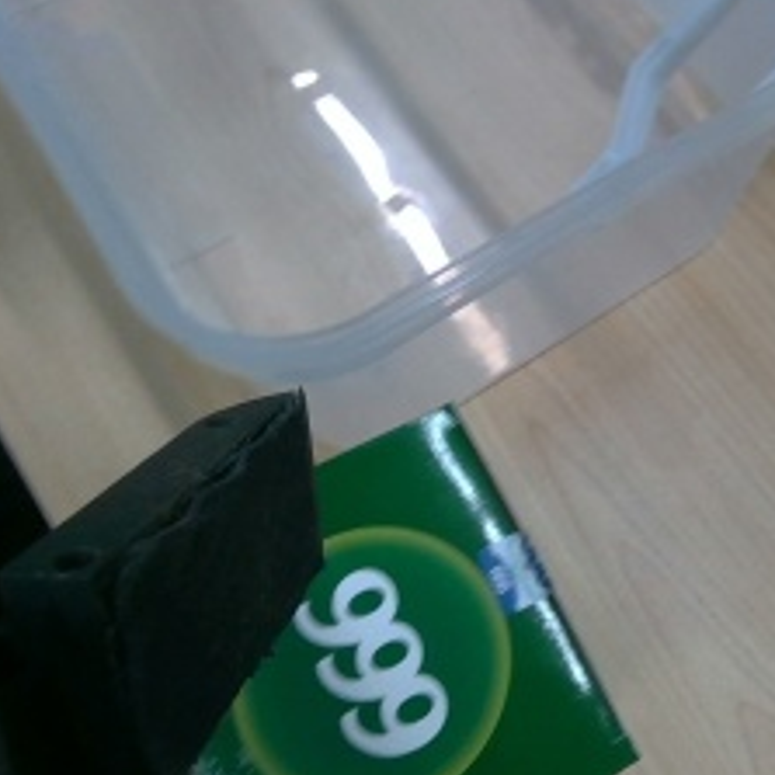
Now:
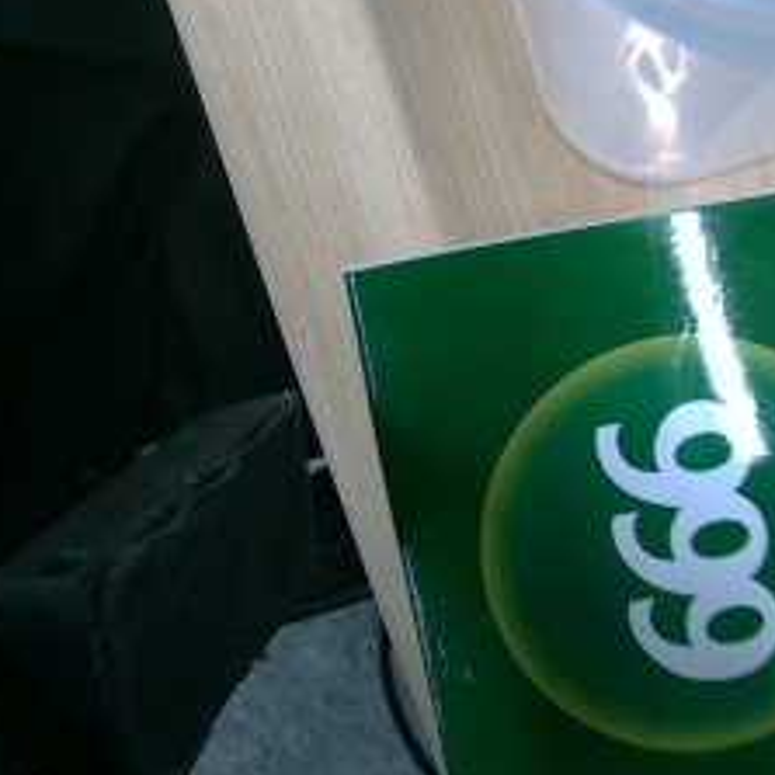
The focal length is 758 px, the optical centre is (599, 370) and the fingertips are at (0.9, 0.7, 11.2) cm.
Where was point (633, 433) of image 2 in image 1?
[317, 604]
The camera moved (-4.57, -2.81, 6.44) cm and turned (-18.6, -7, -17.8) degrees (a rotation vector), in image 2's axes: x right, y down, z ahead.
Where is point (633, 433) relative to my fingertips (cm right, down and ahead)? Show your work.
Same point in image 1: (317, 604)
Lens distortion: small
With the camera's turn undone = (317, 604) rotated by (18.6, 7, 17.8) degrees = (407, 274)
Disparity in x = 407 - 633 = -226 px
Pixels from centre = 407 - 599 = -192 px
Depth = (focal length * move right - pixels from centre * move ahead) / disparity = (758 * (-4.57) - (-192) * 6.44) / (-226) = (-3464.06 - (-1236.48)) / (-226) = -2227.58 / (-226) = 9.9 cm
Right of the camera = (x - centre x) * depth / focal length = (633 - 599) * 9.9 / 758 = 0.4 cm
Down from the camera = (y - centre y) * depth / focal length = (433 - 370) * 9.9 / 758 = 0.8 cm
Offset = (right, down, depth) - fingertips = (0.4, 0.8, 9.9) - (0.9, 0.7, 11.2) = (-0.5, 0.1, -1.3) cm
Between the fingers? yes
